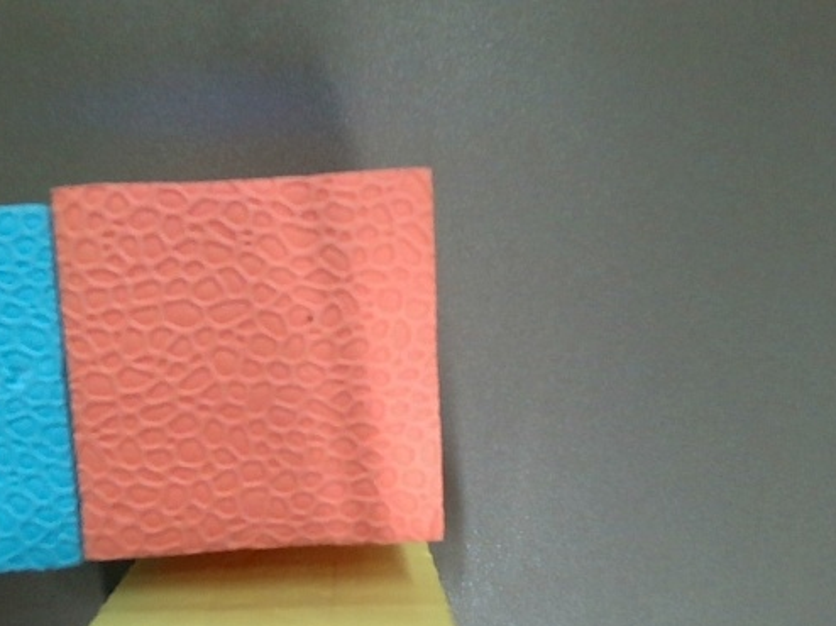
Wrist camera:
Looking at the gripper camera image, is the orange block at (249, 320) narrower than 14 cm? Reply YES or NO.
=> YES
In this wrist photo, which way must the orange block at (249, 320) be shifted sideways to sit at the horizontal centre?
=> right
